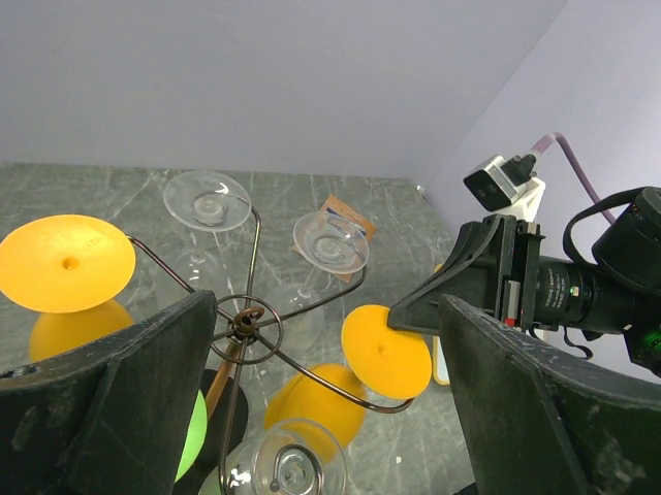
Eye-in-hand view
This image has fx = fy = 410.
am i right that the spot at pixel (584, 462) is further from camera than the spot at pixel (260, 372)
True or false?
false
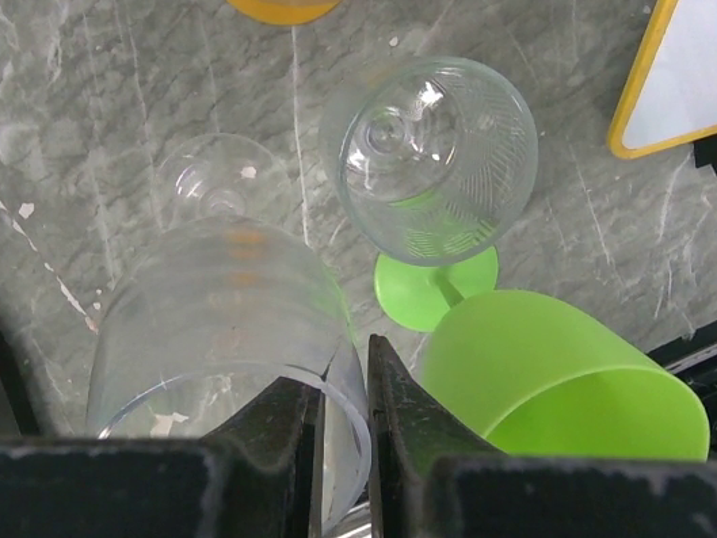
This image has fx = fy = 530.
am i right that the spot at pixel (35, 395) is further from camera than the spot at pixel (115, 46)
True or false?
true
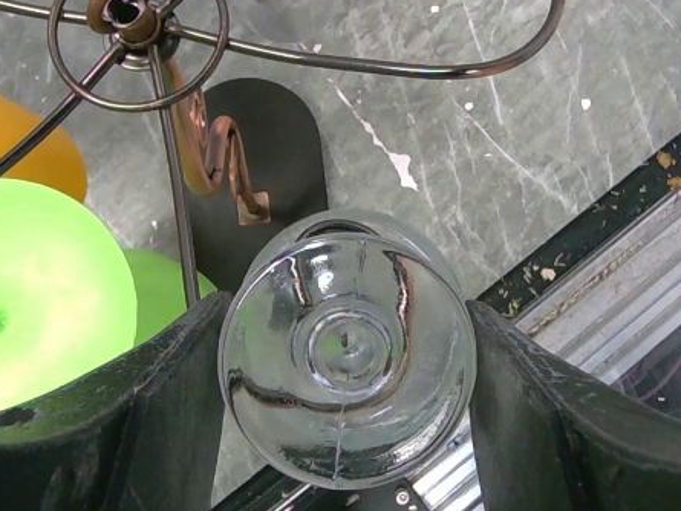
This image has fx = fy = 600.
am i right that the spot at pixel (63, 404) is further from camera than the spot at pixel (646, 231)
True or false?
false
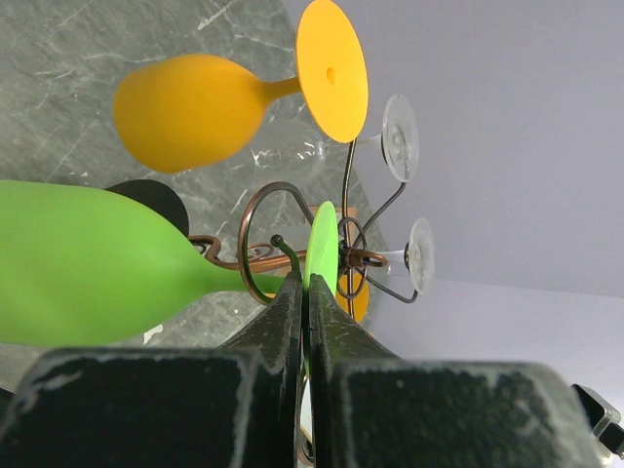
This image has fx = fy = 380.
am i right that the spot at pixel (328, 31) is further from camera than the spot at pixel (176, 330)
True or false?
false
